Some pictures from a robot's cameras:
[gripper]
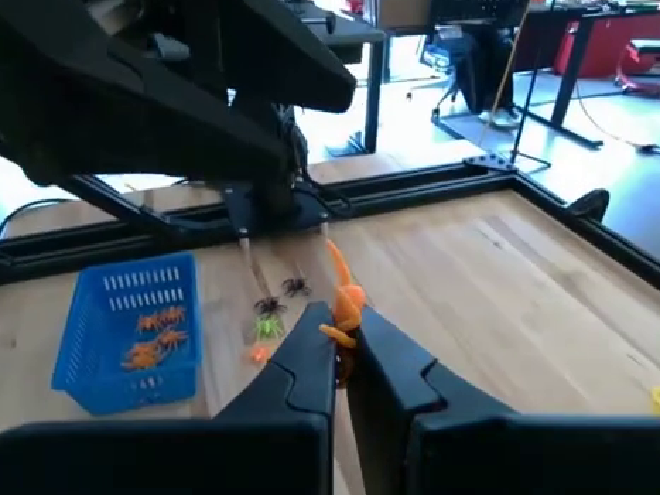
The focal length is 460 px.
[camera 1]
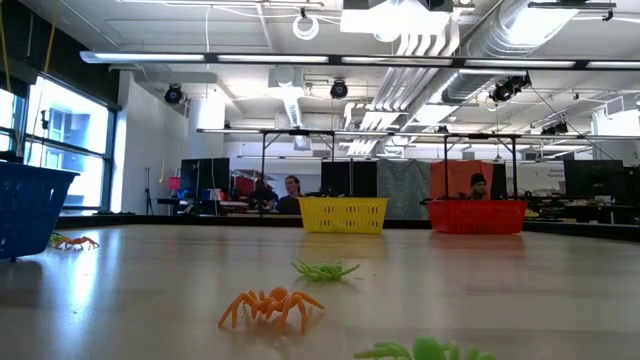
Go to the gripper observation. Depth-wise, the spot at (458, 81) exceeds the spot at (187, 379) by 2.590 meters.
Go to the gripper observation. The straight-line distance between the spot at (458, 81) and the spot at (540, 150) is 0.674 meters.
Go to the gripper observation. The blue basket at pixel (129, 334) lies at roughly 0.448 meters from the camera.
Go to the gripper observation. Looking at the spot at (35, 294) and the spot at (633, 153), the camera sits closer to the spot at (35, 294).
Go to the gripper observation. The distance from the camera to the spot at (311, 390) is 0.065 meters.
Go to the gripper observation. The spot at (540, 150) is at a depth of 2.947 meters.
